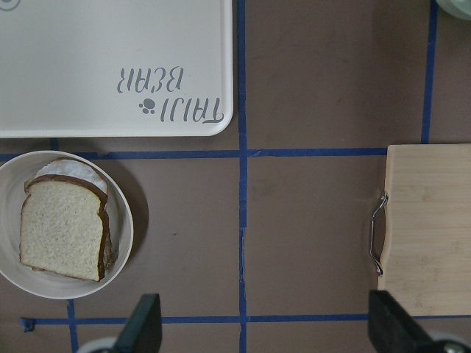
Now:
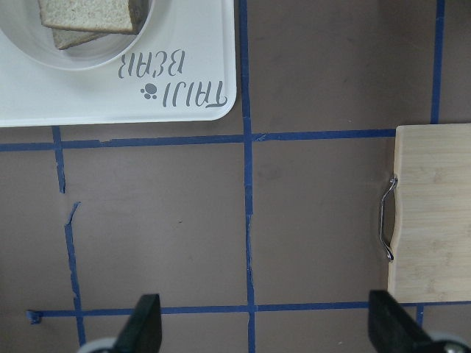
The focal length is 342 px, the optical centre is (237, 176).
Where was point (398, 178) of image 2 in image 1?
[388, 195]
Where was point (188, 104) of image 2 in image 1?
[185, 120]
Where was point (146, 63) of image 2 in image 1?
[144, 79]
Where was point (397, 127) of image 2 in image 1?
[389, 146]
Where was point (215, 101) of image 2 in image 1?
[212, 118]
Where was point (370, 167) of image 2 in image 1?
[362, 184]
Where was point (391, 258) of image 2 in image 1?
[380, 273]
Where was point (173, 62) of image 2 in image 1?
[171, 78]
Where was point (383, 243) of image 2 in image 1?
[373, 258]
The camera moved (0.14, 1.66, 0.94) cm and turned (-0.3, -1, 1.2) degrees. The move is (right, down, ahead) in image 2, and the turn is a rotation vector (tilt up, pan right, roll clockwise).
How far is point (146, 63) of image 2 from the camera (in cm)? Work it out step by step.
In image 1: (144, 79)
Lens distortion: small
With the camera's turn undone = (144, 79) rotated by (0.3, 1, -1.2) degrees = (148, 79)
Parallax in y = 79 − 63 = 16 px
Pixels from centre = 79 − 176 = -97 px
Depth = (focal length × move down − pixels from centre × move ahead) ÷ parallax = (342 × 1.66 − (-97) × 0.94) ÷ 16 = (567.72 − (-91.18)) ÷ 16 = 658.9 ÷ 16 = 41.2 cm
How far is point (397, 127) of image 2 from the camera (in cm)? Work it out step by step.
In image 1: (389, 146)
Lens distortion: small
With the camera's turn undone = (389, 146) rotated by (0.3, 1, -1.2) degrees = (396, 141)
Parallax in y = 141 − 127 = 14 px
Pixels from centre = 141 − 176 = -35 px
Depth = (focal length × move down − pixels from centre × move ahead) ÷ parallax = (342 × 1.66 − (-35) × 0.94) ÷ 14 = (567.72 − (-32.9)) ÷ 14 = 600.62 ÷ 14 = 42.9 cm
